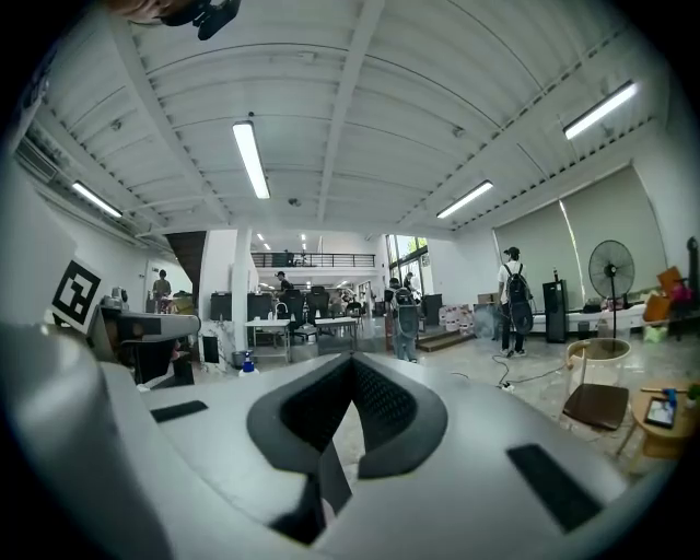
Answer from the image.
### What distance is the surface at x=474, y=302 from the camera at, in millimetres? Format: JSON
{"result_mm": 3864}

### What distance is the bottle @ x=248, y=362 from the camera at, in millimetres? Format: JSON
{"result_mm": 364}

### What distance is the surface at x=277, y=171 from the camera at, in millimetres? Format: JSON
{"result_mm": 2059}

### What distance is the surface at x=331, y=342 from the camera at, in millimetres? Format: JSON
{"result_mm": 3119}

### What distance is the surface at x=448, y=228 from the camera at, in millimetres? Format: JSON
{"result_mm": 4242}

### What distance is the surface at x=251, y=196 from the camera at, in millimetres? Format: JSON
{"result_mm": 2521}

